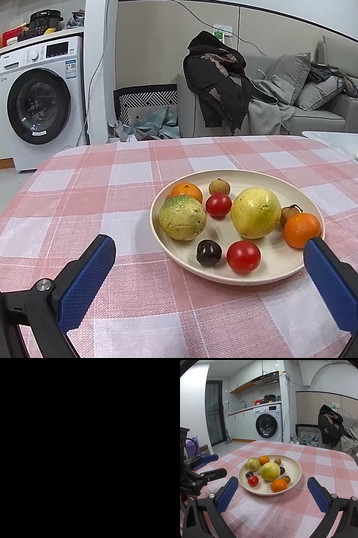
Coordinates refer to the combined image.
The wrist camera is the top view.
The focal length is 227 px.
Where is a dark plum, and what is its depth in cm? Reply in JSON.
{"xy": [208, 252], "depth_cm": 19.6}
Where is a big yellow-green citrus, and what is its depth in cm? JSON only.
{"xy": [255, 213], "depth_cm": 21.4}
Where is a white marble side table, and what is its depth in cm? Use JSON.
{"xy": [349, 144], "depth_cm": 85.4}
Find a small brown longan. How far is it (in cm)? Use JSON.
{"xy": [218, 186], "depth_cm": 29.6}
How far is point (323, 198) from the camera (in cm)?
32.0
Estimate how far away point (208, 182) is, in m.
0.321
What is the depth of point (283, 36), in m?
1.799
